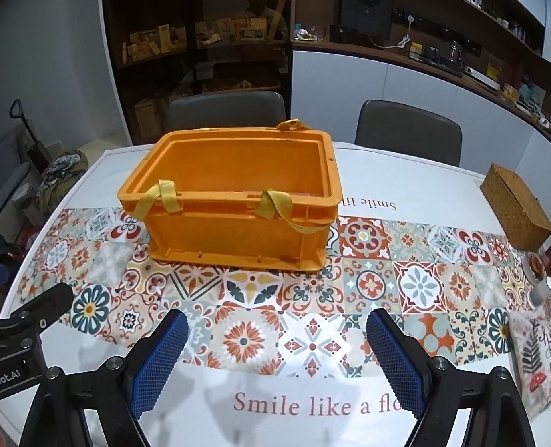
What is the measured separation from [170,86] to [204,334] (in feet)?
4.266

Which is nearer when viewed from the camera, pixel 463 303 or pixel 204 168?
pixel 463 303

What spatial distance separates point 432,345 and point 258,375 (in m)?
0.259

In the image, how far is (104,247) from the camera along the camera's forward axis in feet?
1.337

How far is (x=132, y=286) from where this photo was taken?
1.153 feet

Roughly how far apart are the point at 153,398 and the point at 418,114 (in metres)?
0.827

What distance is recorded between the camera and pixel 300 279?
36.7 cm

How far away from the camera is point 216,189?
48.7cm

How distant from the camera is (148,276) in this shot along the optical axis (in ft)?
1.203

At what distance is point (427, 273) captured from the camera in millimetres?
371

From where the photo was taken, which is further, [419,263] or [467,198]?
[467,198]

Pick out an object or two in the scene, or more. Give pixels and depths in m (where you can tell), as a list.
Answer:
- crate (232, 206): 0.287 m
- wicker box (515, 214)

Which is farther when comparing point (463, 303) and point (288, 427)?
point (463, 303)

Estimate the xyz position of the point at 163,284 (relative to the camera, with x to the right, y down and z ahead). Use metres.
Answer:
(-0.180, 0.094, 0.357)

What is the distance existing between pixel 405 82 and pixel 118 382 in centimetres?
119.5

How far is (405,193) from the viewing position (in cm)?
52.1

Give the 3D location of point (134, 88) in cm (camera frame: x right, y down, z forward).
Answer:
(-74.5, -74.2, 101.7)

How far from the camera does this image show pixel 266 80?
1.114 metres
